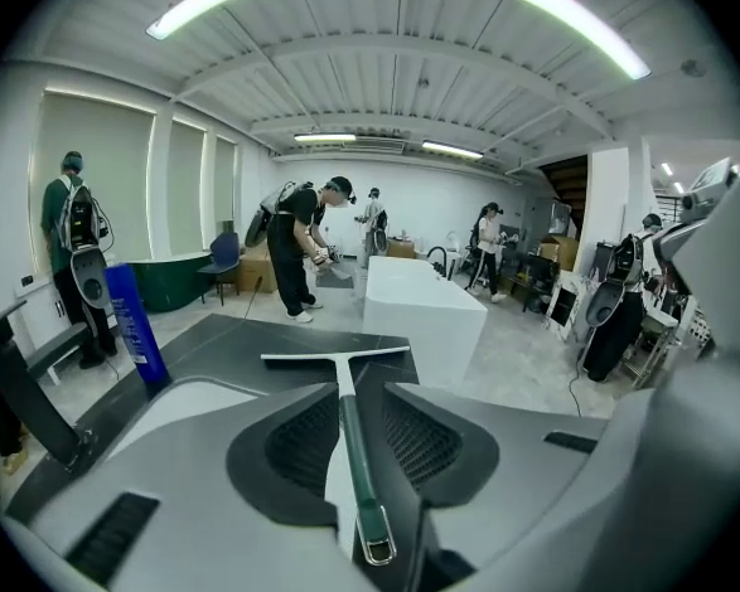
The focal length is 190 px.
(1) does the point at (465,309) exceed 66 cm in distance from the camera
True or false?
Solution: True
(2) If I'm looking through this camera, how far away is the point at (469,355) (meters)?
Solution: 1.214 m
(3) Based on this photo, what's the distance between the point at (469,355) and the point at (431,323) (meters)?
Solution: 0.411 m
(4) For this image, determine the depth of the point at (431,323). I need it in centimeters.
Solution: 113.4 cm
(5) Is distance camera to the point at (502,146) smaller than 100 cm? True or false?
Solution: False
